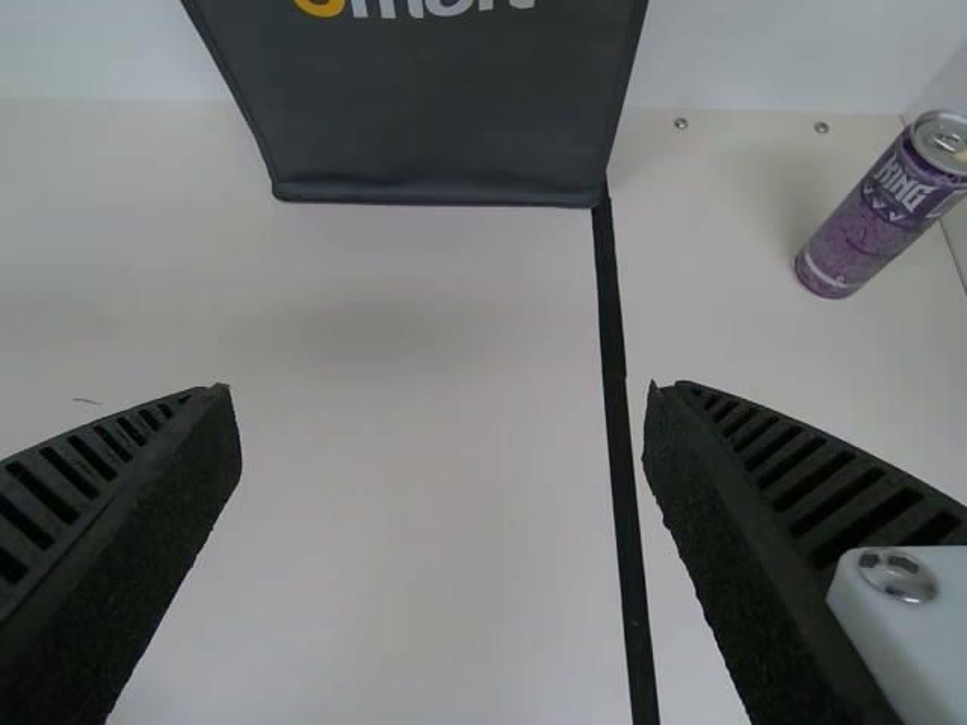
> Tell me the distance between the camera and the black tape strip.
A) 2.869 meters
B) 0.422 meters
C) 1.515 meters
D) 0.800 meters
B
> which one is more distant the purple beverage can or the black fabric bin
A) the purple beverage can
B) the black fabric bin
B
